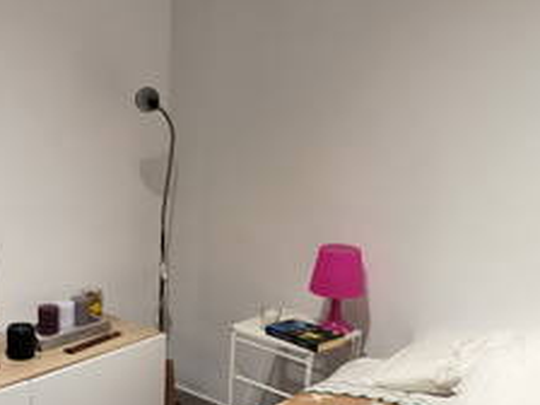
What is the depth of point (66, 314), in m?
2.79
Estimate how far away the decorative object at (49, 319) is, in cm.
277.9
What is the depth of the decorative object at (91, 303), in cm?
293.9
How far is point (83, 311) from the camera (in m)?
2.85
